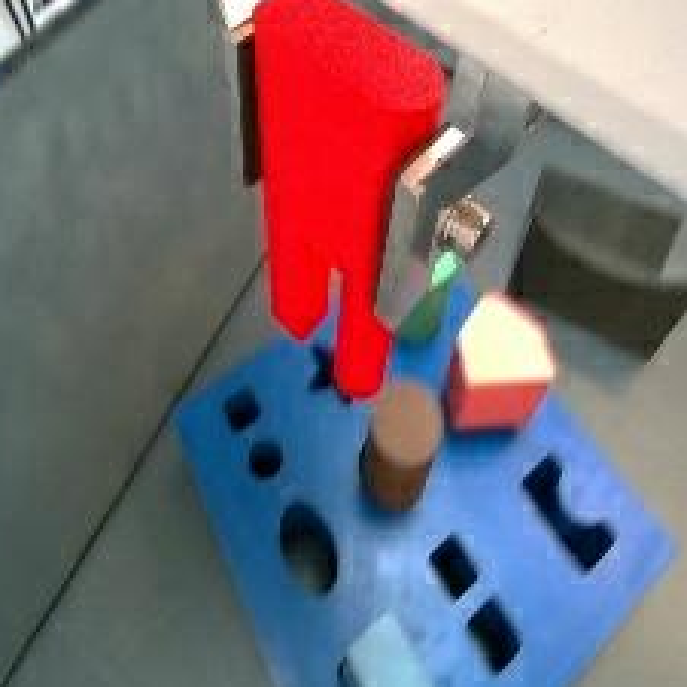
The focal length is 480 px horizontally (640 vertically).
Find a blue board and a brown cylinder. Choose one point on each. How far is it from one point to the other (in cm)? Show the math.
Blue board: pixel (521, 554), depth ≈ 27.9 cm
Brown cylinder: pixel (405, 427), depth ≈ 26.4 cm
Difference across the image ≈ 9.3 cm
Depth difference = 27.9 − 26.4 = 1.5 cm
Total distance = √(difference across the image² + depth difference²) = √(9.3² + 1.5²) = 9.4 cm
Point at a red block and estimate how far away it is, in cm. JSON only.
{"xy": [341, 98], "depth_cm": 11.3}
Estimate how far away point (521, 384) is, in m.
0.276
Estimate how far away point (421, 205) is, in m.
0.105
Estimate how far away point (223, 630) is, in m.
0.312
